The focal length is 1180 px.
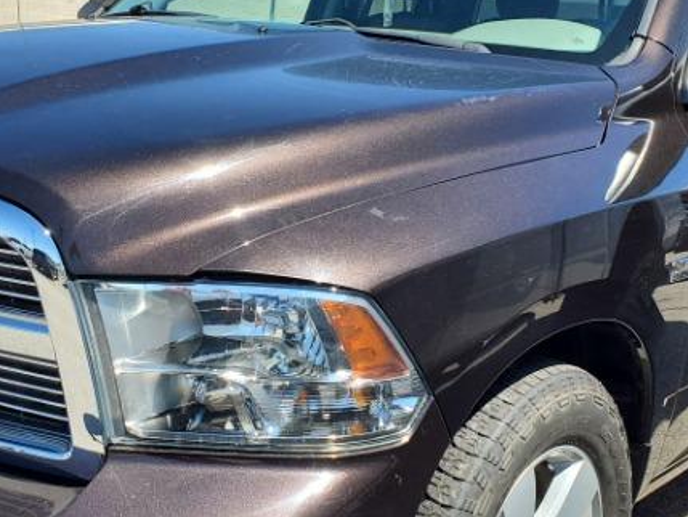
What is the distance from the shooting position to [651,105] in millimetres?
2506

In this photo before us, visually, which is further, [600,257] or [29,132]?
[600,257]

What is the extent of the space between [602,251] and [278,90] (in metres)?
0.66

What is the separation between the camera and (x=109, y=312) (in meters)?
1.64

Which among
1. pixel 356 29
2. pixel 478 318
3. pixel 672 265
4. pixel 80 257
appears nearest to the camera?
pixel 80 257

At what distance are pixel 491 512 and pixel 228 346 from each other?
1.82 ft

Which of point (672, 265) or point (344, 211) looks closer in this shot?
point (344, 211)

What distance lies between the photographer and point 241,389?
1676mm

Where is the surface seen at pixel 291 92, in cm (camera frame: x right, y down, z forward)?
(-10, -30, 211)

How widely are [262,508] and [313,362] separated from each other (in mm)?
222

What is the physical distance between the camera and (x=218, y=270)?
1.67 m

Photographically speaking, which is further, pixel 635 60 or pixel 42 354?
pixel 635 60

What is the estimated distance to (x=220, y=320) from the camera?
1676mm

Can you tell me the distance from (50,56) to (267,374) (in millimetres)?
945

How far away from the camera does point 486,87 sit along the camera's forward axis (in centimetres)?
227

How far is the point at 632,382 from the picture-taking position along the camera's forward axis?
2.50 metres

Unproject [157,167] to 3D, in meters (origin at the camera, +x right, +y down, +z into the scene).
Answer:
(-0.28, -0.13, 1.74)

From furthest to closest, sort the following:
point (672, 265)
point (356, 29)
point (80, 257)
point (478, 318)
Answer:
point (356, 29) → point (672, 265) → point (478, 318) → point (80, 257)

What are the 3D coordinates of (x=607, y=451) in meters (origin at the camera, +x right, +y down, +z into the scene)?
(0.51, 0.37, 2.30)

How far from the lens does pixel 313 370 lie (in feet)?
5.58

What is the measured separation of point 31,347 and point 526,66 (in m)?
1.29

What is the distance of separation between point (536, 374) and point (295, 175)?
61 cm

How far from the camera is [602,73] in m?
2.48
